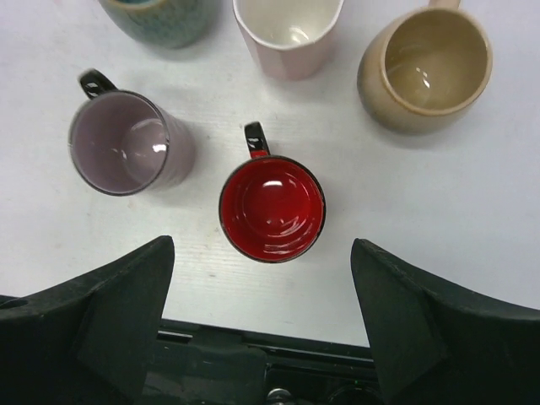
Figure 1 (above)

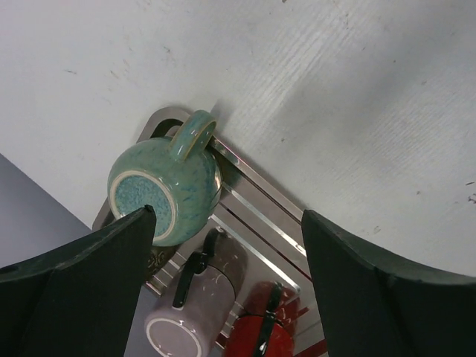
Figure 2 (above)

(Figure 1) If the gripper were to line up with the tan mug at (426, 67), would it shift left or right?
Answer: right
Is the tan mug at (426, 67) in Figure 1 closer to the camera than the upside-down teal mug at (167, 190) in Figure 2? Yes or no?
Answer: no
